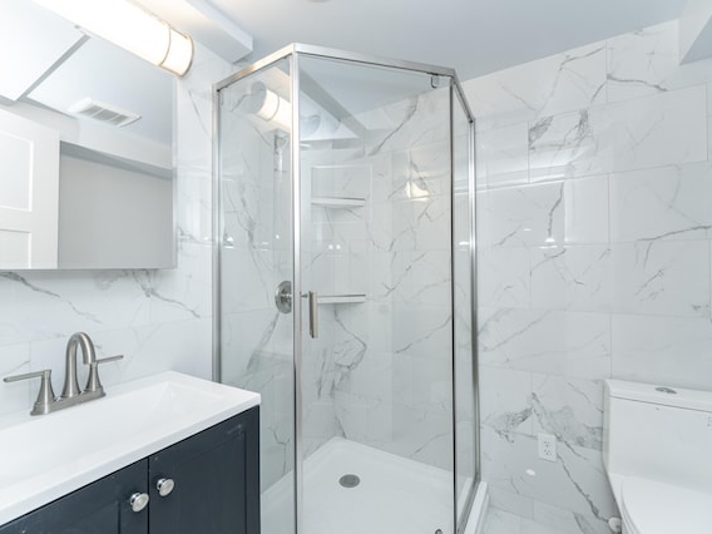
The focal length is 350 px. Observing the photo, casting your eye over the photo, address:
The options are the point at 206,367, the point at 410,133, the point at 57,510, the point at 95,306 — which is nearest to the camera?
the point at 57,510

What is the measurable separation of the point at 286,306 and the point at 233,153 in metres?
0.70

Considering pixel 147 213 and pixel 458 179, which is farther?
pixel 458 179

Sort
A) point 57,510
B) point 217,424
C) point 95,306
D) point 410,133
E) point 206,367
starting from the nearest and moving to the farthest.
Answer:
point 57,510
point 217,424
point 95,306
point 206,367
point 410,133

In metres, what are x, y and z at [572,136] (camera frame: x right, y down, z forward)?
(1.00, -0.61, 1.61)

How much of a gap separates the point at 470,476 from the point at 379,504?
483 millimetres

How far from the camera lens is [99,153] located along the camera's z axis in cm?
105

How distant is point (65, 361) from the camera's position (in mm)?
978

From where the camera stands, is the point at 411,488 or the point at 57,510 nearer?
the point at 57,510

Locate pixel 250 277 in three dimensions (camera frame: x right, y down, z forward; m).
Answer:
(-0.43, 0.04, 1.40)

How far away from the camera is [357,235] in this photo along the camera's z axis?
1.72m

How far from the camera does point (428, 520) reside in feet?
4.90

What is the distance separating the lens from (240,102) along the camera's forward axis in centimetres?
142

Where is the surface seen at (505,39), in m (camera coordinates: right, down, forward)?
(0.66, -1.00, 1.53)

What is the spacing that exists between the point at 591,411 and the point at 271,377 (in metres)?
1.41

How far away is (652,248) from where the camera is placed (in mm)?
1456

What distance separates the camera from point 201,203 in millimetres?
1412

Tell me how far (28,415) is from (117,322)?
1.04 ft

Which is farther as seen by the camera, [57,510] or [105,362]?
[105,362]

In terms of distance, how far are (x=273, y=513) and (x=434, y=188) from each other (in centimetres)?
148

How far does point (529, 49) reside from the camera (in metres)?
1.60

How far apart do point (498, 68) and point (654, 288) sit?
1252 mm

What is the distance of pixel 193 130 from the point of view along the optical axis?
1.39 metres
